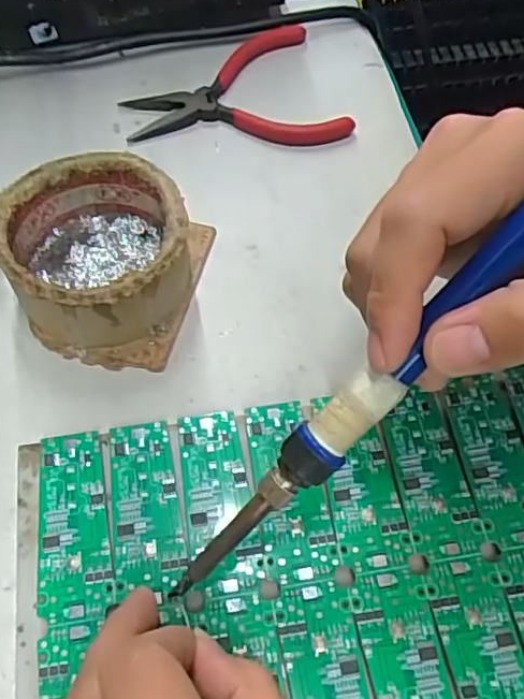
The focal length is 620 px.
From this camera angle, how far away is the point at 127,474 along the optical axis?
0.825 feet

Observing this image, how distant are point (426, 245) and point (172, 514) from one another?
14.3 cm

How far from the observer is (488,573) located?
0.778 ft

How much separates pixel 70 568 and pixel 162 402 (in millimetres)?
81

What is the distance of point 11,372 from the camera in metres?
0.28

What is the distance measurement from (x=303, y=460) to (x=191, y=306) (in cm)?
12.3

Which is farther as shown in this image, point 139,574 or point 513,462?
point 513,462

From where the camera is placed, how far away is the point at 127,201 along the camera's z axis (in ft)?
1.03

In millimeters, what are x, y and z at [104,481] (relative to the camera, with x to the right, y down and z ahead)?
(-65, 54, 250)

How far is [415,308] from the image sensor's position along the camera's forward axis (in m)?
0.18

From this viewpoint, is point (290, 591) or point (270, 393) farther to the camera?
point (270, 393)

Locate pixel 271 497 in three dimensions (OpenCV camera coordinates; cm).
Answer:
(0.3, 5.0, 20.9)

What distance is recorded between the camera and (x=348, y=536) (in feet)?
0.80

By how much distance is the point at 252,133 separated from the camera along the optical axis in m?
0.35

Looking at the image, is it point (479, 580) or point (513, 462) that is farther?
point (513, 462)

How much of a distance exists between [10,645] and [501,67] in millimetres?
743

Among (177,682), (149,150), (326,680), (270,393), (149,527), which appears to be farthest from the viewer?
(149,150)

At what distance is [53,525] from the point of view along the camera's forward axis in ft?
0.79

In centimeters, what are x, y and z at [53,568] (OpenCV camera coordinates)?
(-8.1, 8.5, 23.2)

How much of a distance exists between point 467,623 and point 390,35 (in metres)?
0.70

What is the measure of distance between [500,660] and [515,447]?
0.09m

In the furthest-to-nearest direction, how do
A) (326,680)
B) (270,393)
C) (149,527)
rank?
(270,393), (149,527), (326,680)

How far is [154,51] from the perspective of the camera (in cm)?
38.0
